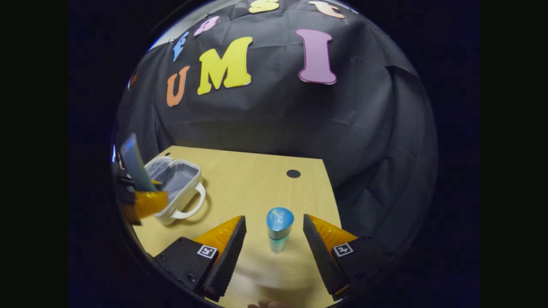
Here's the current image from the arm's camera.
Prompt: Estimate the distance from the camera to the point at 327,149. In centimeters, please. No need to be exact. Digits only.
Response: 66

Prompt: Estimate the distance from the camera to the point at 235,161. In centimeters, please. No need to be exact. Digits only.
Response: 64

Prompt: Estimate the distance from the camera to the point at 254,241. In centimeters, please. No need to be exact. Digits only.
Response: 30

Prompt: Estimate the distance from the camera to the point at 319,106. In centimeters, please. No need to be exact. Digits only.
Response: 55

